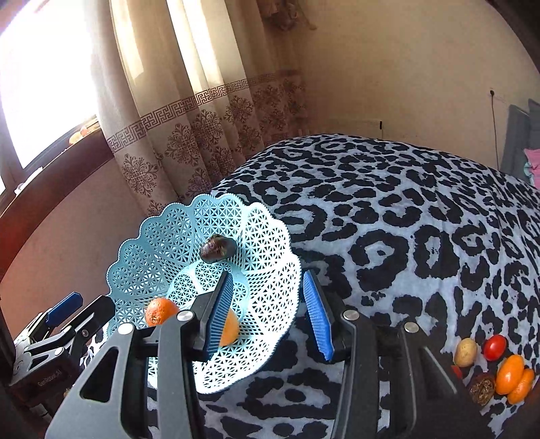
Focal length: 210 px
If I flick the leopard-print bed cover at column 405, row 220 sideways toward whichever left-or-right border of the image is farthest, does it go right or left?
left
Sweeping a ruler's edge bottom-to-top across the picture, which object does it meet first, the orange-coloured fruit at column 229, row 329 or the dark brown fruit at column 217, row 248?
the orange-coloured fruit
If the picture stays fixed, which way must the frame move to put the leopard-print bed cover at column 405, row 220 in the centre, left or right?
right
